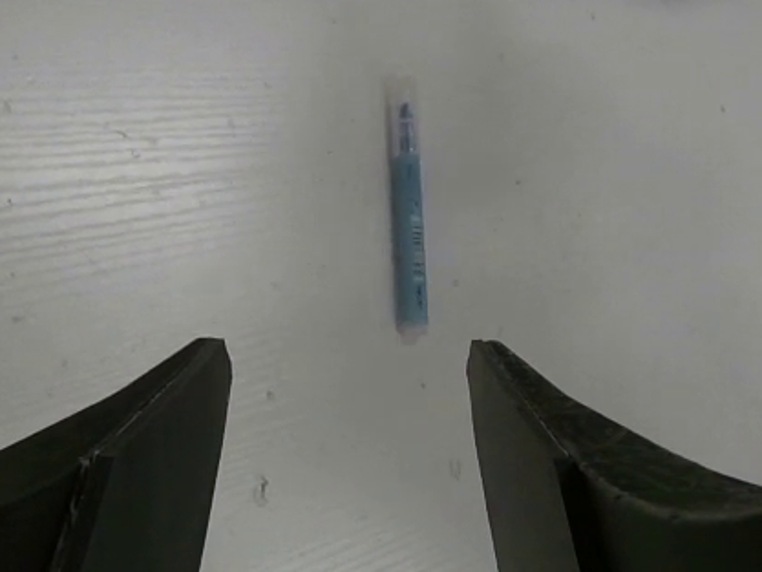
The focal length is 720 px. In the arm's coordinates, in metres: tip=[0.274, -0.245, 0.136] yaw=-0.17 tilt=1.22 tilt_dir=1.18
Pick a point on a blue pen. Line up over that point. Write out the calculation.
Blue pen: pixel (412, 300)
Spot straight below the gripper: (177, 404)
Error right in the image ≈ 0.095 m
Error up in the image ≈ 0.047 m
Image right, in the arm's axes = (cos(yaw), sin(yaw)) = (cos(-0.17), sin(-0.17)) = (0.986, -0.169)
Image up, in the arm's axes = (-sin(yaw), cos(yaw)) = (0.169, 0.986)
Move = error right · image right + error up · image up = 0.095 · (0.986, -0.169) + 0.047 · (0.169, 0.986) = (0.102, 0.030) m
New position = tip + move = (0.274, -0.245) + (0.102, 0.030) = (0.376, -0.215) m
Length of the move = √(0.102² + 0.030²) = 0.106 m
Already lined up (within 0.02 m)? 0.106 ≥ 0.02, so no
